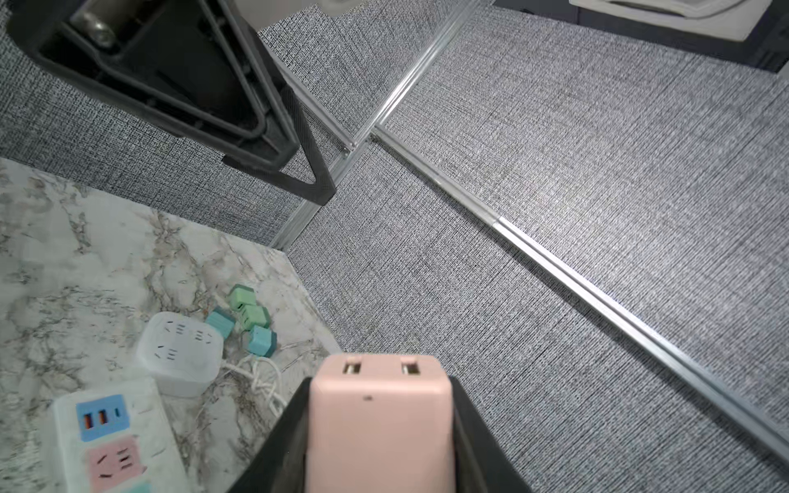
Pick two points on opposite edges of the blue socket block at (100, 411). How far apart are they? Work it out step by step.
Actual size ≈ 3.4 cm
Opposite edges: (98, 399), (106, 435)
Size in the image = √((106 − 98)² + (435 − 399)²) = 37 px
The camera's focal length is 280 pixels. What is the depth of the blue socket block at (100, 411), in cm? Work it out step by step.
Distance from the camera = focal length × actual size / size in the image = 280 × 3.4 / 37 = 25.7 cm
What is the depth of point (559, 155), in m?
0.595
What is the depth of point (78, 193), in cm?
48.7
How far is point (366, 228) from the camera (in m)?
0.808
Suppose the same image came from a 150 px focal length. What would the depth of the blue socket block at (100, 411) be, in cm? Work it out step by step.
Distance from the camera = focal length × actual size / size in the image = 150 × 3.4 / 37 = 13.8 cm
